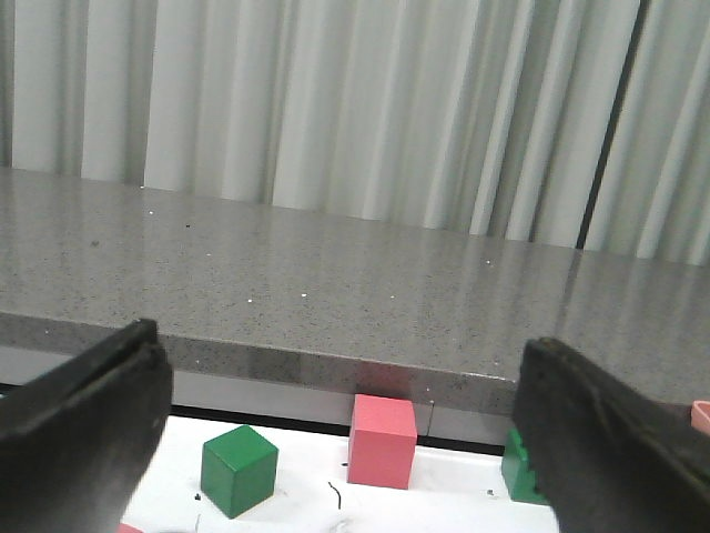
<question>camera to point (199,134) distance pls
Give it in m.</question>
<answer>Around 1.152 m.</answer>
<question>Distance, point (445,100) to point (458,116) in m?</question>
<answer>I get 0.042 m.</answer>
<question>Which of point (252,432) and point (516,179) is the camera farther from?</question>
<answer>That would be point (516,179).</answer>
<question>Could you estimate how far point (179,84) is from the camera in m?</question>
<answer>Somewhere near 1.104 m.</answer>
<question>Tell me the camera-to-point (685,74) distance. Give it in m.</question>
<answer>1.100 m from the camera.</answer>
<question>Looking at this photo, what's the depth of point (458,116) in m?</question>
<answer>I'd estimate 1.106 m.</answer>
